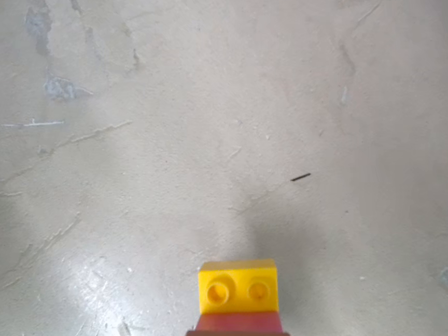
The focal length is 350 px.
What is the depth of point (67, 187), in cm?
20.4
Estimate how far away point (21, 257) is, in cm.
20.5
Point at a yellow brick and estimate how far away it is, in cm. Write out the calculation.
Location: (237, 286)
Opposite edges: (199, 288), (277, 285)
Size in pixels = sqrt((277 - 199)^2 + (288 - 285)^2) = 78 px
Physical size ≈ 3.3 cm
Depth = focal length * physical size / size in pixels = 350 * 3.3 / 78 = 14.8 cm
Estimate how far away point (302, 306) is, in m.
0.199
